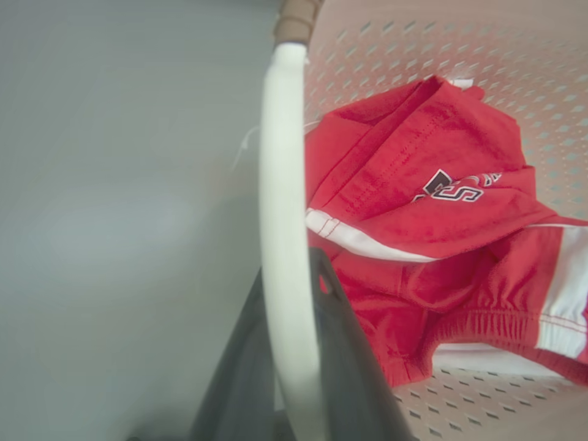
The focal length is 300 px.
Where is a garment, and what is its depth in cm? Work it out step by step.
Position in the image: (430, 214)
Edges: (473, 86), (473, 342)
Size in the image = 342 − 86 = 256 px
True size ≈ 17.0 cm
Depth = focal length × true size / size in the image = 300 × 17.0 / 256 = 19.9 cm
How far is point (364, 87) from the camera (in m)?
0.196
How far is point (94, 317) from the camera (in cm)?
21.0
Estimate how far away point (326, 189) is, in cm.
21.3
